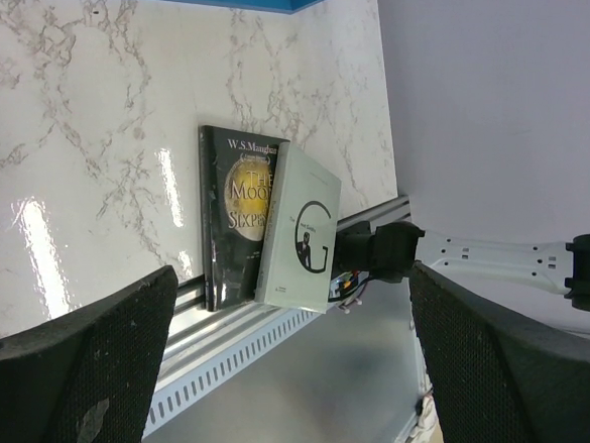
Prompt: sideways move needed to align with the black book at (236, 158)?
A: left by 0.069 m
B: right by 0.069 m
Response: A

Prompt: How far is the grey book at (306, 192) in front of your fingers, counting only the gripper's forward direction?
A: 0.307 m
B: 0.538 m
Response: A

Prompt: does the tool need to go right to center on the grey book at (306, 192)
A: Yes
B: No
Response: A

